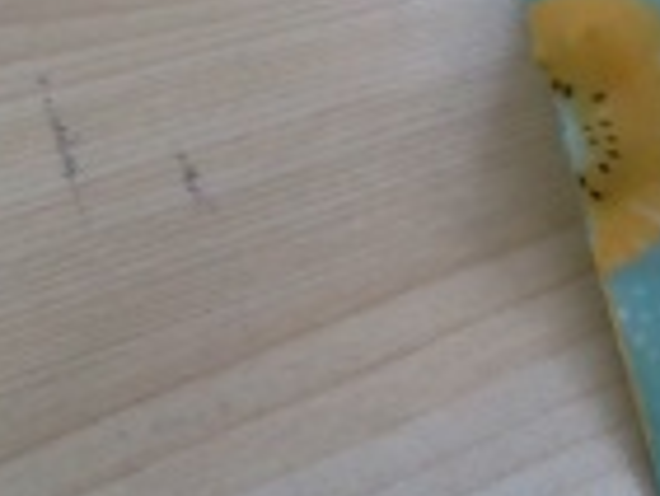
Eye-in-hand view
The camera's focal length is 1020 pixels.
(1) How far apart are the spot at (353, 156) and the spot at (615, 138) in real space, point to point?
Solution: 0.048 metres
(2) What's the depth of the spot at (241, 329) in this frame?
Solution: 0.169 metres
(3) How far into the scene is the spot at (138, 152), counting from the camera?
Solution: 0.194 metres
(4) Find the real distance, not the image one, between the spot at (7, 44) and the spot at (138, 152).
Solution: 0.043 metres
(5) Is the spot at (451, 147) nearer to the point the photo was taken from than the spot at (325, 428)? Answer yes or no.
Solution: No
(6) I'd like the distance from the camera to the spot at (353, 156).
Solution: 0.191 metres
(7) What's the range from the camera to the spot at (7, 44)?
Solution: 0.212 metres
